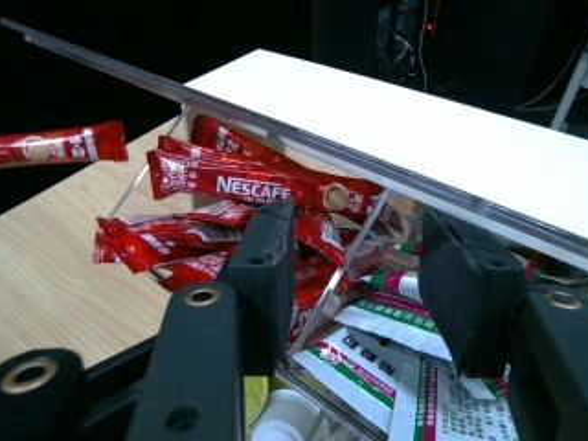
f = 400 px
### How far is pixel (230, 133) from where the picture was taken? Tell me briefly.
About 22.8 centimetres.

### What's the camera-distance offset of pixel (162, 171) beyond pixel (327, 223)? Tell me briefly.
2.9 centimetres more distance.

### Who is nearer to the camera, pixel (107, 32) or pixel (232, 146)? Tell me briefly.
Going with pixel (232, 146).

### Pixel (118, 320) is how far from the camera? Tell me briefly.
Roughly 42.5 centimetres from the viewpoint.

